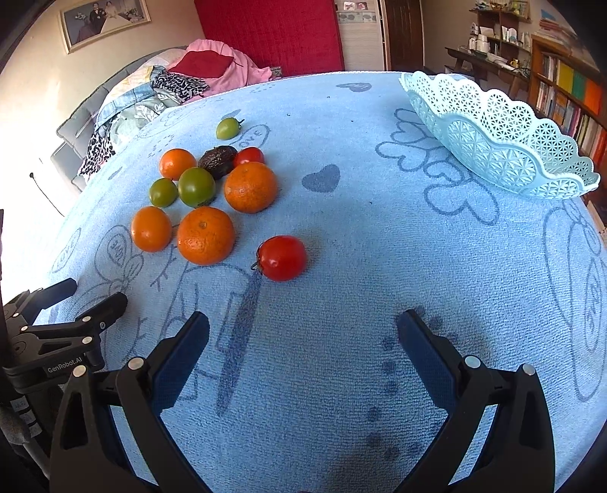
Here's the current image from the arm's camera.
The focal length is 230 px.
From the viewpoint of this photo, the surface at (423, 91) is 7 inches away.
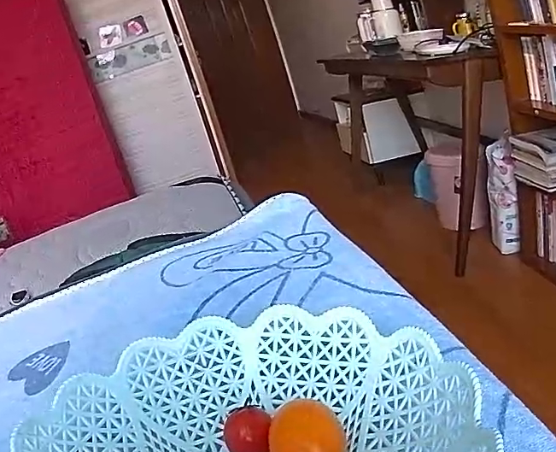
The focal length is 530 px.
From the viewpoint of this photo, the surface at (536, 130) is 62 inches away.
